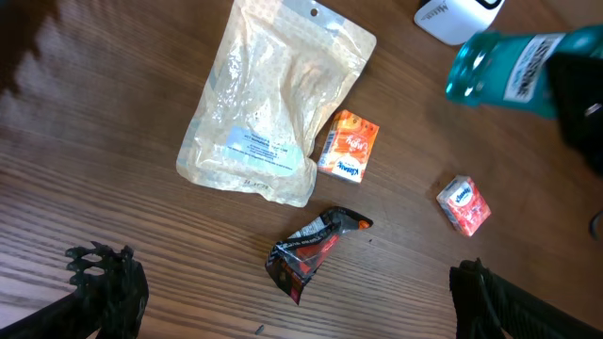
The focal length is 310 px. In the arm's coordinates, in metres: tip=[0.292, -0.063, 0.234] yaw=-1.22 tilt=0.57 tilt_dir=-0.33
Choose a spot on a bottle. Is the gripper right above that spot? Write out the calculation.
Bottle: pixel (497, 76)
Going straight down, the gripper lands at: (213, 194)
Error right in the picture ≈ 0.243 m
Error up in the picture ≈ 0.120 m
Picture right, in the arm's axes = (cos(yaw), sin(yaw)) = (cos(-1.22), sin(-1.22)) = (0.344, -0.939)
Picture up, in the arm's axes = (-sin(yaw), cos(yaw)) = (0.939, 0.344)
Move = error right · picture right + error up · picture up = 0.243 · (0.344, -0.939) + 0.120 · (0.939, 0.344) = (0.196, -0.187) m
New position = tip + move = (0.292, -0.063) + (0.196, -0.187) = (0.488, -0.250) m
Length of the move = √(0.196² + (-0.187)²) = 0.271 m
Lined up (within 0.02 m)? 0.271 ≥ 0.02, so no
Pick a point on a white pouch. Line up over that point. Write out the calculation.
White pouch: pixel (294, 52)
Going straight down, the gripper lands at: (213, 194)
Error right in the picture ≈ 0.077 m
Error up in the picture ≈ 0.151 m
Picture right, in the arm's axes = (cos(yaw), sin(yaw)) = (cos(-1.22), sin(-1.22)) = (0.344, -0.939)
Picture up, in the arm's axes = (-sin(yaw), cos(yaw)) = (0.939, 0.344)
Move = error right · picture right + error up · picture up = 0.077 · (0.344, -0.939) + 0.151 · (0.939, 0.344) = (0.168, -0.020) m
New position = tip + move = (0.292, -0.063) + (0.168, -0.020) = (0.460, -0.083) m
Length of the move = √(0.168² + (-0.020)²) = 0.169 m
Already lined up (within 0.02 m)? 0.169 ≥ 0.02, so no
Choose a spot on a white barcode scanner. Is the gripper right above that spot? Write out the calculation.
White barcode scanner: pixel (453, 19)
Going straight down, the gripper lands at: (213, 194)
Error right in the picture ≈ 0.289 m
Error up in the picture ≈ 0.221 m
Picture right, in the arm's axes = (cos(yaw), sin(yaw)) = (cos(-1.22), sin(-1.22)) = (0.344, -0.939)
Picture up, in the arm's axes = (-sin(yaw), cos(yaw)) = (0.939, 0.344)
Move = error right · picture right + error up · picture up = 0.289 · (0.344, -0.939) + 0.221 · (0.939, 0.344) = (0.307, -0.195) m
New position = tip + move = (0.292, -0.063) + (0.307, -0.195) = (0.599, -0.258) m
Length of the move = √(0.307² + (-0.195)²) = 0.364 m
Lined up (within 0.02 m)? 0.364 ≥ 0.02, so no
